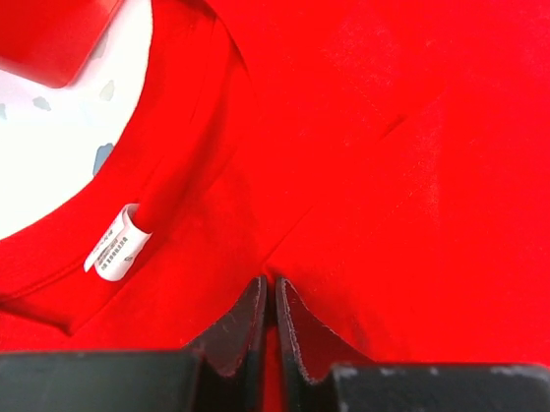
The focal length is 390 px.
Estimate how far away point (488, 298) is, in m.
0.145
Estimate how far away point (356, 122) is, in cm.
14.3
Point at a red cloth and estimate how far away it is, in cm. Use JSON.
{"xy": [379, 152], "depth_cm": 14.3}
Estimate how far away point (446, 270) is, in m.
0.145
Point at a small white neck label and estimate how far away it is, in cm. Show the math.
Pixel: (123, 241)
Edge pixels: (104, 233), (136, 256)
Span in pixels = √((136 - 104)² + (256 - 233)²) = 39 px
Real span ≈ 1.4 cm
Depth = focal length · real span / span in pixels = 390 · 1.4 / 39 = 14.0 cm
